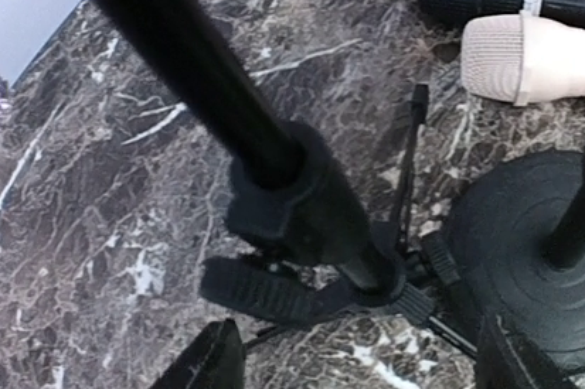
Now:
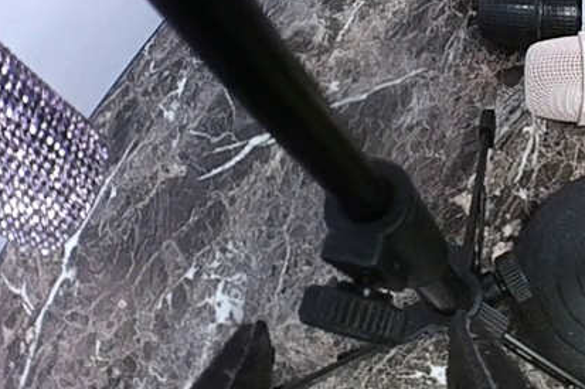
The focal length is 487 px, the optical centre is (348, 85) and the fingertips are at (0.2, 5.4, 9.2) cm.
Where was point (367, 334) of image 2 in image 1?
[271, 312]
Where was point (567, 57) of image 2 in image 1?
[506, 35]
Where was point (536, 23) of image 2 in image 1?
out of view
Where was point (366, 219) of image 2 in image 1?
[274, 186]
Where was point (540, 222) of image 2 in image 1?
[470, 203]
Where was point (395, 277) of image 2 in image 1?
[305, 252]
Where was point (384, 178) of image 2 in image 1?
[296, 142]
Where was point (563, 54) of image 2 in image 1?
[502, 31]
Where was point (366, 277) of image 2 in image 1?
[274, 251]
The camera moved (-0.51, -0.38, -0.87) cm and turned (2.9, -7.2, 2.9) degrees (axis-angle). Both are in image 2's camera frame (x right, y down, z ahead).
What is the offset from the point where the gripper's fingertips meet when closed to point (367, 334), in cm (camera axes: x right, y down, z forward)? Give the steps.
In image 1: (271, 312)
Lens distortion: too large to triangulate
Estimated depth ~ 9.4 cm
Right of the camera ~ 0.4 cm
Down from the camera ~ 5.3 cm
Offset = (right, down, depth) - fingertips = (0.4, 5.3, 9.4) - (0.2, 5.4, 9.2) = (0.2, -0.1, 0.2) cm
Between the fingers? yes
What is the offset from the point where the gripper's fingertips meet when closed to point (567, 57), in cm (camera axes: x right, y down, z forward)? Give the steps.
In image 1: (506, 35)
Lens distortion: too large to triangulate
Estimated depth ~ 22.5 cm
Right of the camera ~ 10.9 cm
Down from the camera ~ -1.4 cm
Offset = (right, down, depth) - fingertips = (10.9, -1.4, 22.5) - (0.2, 5.4, 9.2) = (10.7, -6.8, 13.3) cm
Between the fingers? no
